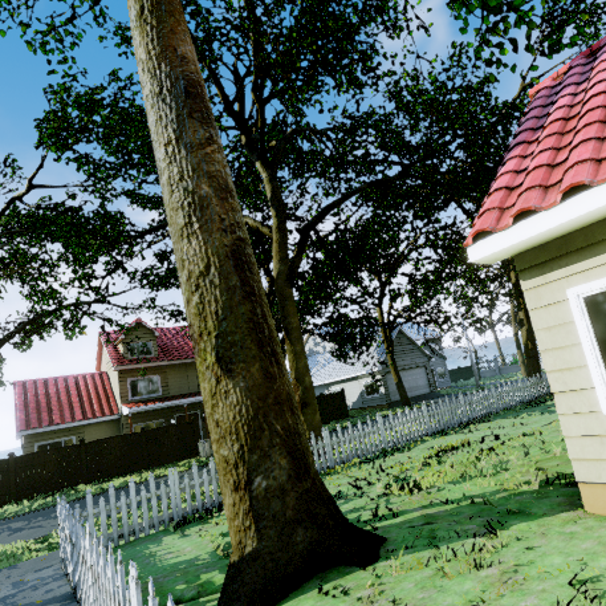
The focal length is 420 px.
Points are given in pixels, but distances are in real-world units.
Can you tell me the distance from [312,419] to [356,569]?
32.5ft

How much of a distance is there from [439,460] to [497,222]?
6.06 meters

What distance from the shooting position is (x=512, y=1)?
376 inches

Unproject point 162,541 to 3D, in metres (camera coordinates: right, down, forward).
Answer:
(-2.48, 4.32, 7.94)

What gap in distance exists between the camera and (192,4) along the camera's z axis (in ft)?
50.4

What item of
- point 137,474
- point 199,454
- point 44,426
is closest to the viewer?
point 137,474

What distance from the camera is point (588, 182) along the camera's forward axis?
378 centimetres

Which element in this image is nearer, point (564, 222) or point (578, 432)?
point (564, 222)

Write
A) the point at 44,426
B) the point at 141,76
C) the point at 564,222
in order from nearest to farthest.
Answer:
1. the point at 564,222
2. the point at 141,76
3. the point at 44,426

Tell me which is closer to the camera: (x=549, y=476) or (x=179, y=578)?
(x=179, y=578)

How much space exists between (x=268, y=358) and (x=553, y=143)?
4461 millimetres

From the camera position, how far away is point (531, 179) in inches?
183

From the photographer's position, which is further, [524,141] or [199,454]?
[199,454]

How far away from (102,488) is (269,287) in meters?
13.5

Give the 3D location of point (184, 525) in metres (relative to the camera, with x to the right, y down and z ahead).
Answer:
(-2.32, 4.49, 8.79)

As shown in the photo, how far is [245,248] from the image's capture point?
594 cm

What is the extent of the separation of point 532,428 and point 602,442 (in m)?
6.19

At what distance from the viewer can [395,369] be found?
31.2 m

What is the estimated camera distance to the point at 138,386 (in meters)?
29.6

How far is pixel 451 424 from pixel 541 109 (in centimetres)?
1068

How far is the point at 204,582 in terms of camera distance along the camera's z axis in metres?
5.13

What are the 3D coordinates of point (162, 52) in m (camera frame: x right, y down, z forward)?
(-2.03, -3.69, 6.62)

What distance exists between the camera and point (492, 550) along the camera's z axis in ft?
13.3
